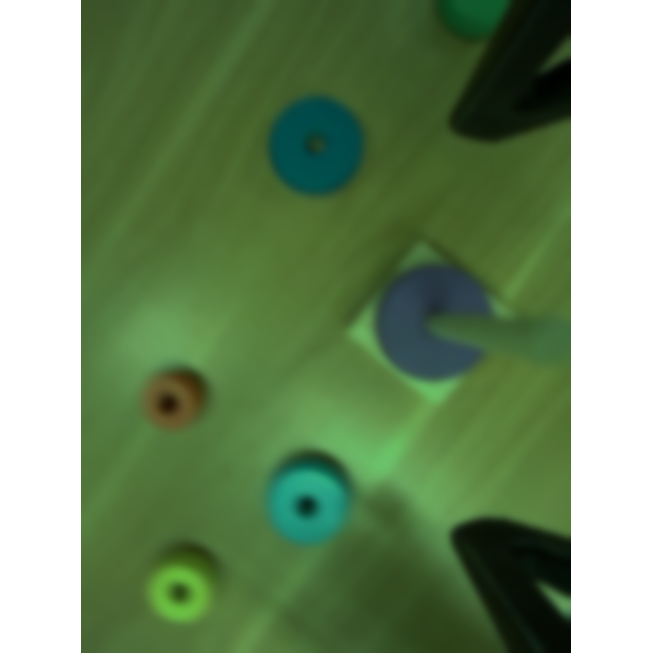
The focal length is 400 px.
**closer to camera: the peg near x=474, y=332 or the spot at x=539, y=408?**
The peg near x=474, y=332

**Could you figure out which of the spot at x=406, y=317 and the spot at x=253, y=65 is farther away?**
The spot at x=253, y=65

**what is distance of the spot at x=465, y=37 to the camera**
Approximately 28.0 centimeters

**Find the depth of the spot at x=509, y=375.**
Approximately 29.5 centimeters

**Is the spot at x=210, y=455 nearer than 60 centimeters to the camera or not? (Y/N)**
Y

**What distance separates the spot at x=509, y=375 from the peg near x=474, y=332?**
Approximately 15.0 centimeters

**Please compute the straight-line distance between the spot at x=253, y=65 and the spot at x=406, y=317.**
Approximately 22.2 centimeters

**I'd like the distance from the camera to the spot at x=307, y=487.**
Approximately 28.5 centimeters

